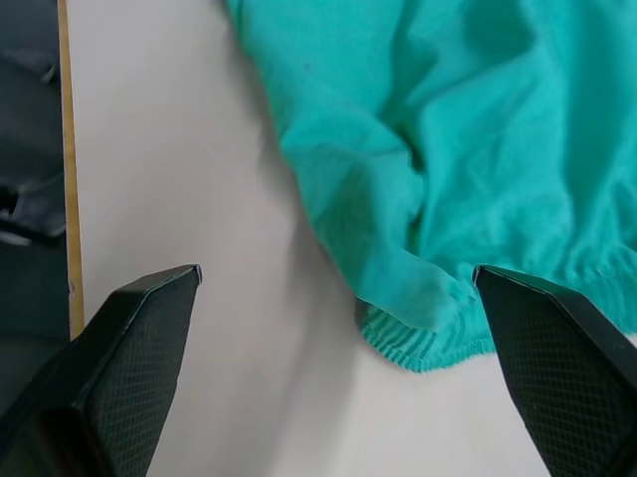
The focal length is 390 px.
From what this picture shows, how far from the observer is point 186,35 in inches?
7.18

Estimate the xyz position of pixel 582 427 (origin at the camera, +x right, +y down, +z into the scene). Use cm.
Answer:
(4.4, 3.2, 6.3)

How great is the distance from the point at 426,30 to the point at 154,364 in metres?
0.164

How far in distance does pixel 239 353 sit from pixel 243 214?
53 millimetres

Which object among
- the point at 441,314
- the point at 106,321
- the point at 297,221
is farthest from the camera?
the point at 297,221

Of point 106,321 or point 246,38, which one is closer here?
point 106,321

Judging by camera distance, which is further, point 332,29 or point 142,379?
point 332,29

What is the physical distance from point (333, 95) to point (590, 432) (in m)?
0.127

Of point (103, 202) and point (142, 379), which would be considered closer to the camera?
point (142, 379)

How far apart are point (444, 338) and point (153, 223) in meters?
0.115

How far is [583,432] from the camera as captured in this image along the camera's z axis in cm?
6.3

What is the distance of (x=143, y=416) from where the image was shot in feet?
0.231

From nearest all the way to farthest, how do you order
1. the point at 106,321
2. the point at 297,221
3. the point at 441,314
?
the point at 106,321
the point at 441,314
the point at 297,221

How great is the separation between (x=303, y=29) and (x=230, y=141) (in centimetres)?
5.6

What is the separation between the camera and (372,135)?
13.9 cm

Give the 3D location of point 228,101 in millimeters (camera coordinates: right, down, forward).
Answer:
(-40, -59, 172)

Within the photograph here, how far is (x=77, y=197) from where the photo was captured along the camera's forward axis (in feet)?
0.489

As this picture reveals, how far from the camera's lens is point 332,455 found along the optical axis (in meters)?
0.131

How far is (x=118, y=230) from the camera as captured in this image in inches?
5.80

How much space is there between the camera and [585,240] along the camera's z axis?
14.4 centimetres

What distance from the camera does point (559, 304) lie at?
0.070 m

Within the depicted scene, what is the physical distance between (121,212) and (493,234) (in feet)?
0.454

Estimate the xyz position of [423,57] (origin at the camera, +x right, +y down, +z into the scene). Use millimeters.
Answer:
(43, -74, 160)
